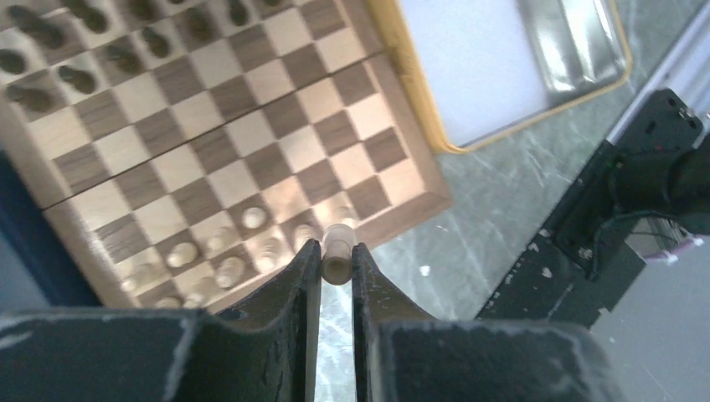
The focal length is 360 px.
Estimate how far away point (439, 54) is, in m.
0.328
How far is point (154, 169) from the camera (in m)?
0.275
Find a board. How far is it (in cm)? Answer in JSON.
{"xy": [259, 121], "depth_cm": 28.5}
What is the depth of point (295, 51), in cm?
28.6
